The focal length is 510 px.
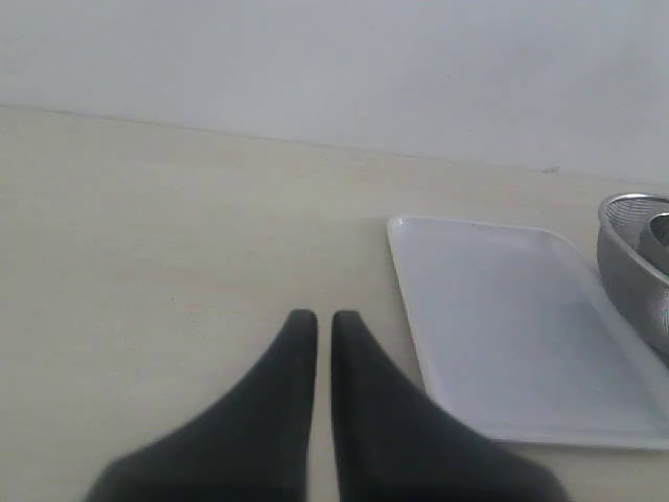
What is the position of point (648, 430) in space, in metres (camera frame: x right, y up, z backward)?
(0.222, -0.143, -0.366)

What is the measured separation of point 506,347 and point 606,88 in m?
0.44

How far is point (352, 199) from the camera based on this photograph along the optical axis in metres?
0.59

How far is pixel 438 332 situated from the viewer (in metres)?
0.42

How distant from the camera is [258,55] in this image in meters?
0.63

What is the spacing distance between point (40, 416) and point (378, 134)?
516 millimetres

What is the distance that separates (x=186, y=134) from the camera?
667 mm

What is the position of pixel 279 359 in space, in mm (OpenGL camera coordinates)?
(-10, -25, -98)

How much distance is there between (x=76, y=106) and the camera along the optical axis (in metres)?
0.66

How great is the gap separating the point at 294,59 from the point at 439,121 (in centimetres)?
21.0

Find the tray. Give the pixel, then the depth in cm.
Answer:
(501, 315), 44.9 cm

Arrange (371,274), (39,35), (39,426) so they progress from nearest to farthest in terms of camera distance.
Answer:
(39,426) < (371,274) < (39,35)

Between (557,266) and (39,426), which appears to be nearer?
(39,426)

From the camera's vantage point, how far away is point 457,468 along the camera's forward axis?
6.3 cm

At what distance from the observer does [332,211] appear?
1.822ft

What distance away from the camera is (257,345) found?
37.4cm

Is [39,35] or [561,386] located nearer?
[561,386]

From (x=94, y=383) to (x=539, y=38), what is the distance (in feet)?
1.99
